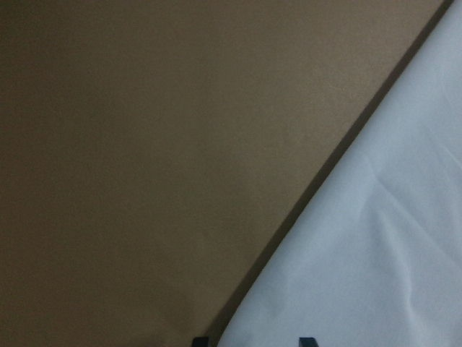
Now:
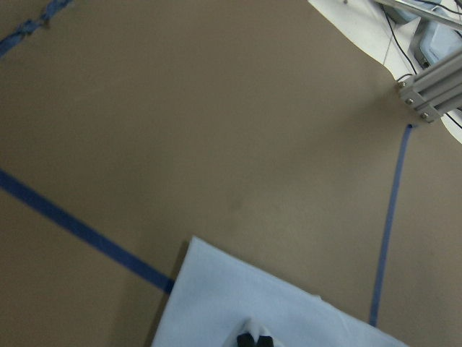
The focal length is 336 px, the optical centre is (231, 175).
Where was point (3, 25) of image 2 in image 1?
out of view
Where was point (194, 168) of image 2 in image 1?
out of view
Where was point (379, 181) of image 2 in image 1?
out of view
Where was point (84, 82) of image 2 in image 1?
out of view
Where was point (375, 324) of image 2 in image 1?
out of view
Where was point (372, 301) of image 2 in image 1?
out of view
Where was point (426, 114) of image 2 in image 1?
out of view
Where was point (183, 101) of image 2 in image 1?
out of view
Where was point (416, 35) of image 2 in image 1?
out of view
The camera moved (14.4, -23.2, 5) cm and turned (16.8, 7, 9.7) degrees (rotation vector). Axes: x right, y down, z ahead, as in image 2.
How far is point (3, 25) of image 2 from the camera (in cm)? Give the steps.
Match in image 1: out of view, so can't triangulate
Depth ≈ 26.5 cm
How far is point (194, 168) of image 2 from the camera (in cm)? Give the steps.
Match in image 1: out of view, so can't triangulate
Depth ≈ 30.0 cm
